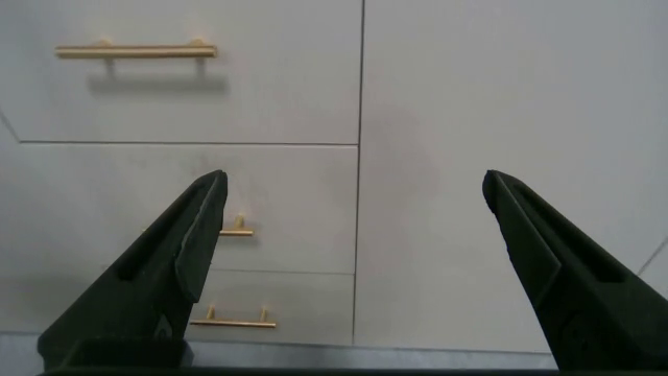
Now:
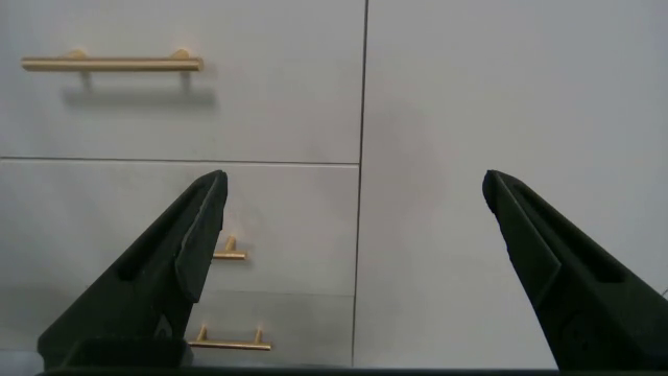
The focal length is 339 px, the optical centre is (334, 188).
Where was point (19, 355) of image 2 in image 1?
[34, 338]
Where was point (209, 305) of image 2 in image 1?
[216, 286]
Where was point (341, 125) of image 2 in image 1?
[342, 109]
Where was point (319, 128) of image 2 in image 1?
[322, 112]
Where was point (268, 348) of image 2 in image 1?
[273, 325]
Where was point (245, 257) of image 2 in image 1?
[253, 234]
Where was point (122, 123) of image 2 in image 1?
[141, 108]
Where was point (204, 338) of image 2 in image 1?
[212, 317]
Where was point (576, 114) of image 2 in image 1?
[557, 98]
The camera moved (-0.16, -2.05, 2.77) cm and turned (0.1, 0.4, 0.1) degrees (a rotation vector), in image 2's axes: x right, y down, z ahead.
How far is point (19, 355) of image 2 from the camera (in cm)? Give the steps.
Same point in image 1: (34, 338)
Lens distortion: small
Without the rotation = (34, 338) rotated by (-0.1, -0.4, -0.1) degrees = (30, 340)
Disparity in y = 340 - 355 = -15 px
Pixels from centre = 340 - 188 = 152 px
Depth = (focal length × move down - pixels from centre × move ahead) / disparity = (339 × (-2.05) - 152 × 2.77) / (-15) = (-694.95 - 421.04) / (-15) = -1115.99 / (-15) = 74.4 cm
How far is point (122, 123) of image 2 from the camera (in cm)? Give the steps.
Same point in image 1: (141, 108)
Lens distortion: small
Without the rotation = (141, 108) rotated by (-0.1, -0.4, -0.1) degrees = (138, 109)
Disparity in x = 138 - 122 = 16 px
Pixels from centre = 138 - 334 = -196 px
Depth = (focal length × move right - pixels from centre × move ahead) / disparity = (339 × (-0.16) - (-196) × 2.77) / 16 = (-54.24 - (-542.92)) / 16 = 488.68 / 16 = 30.5 cm
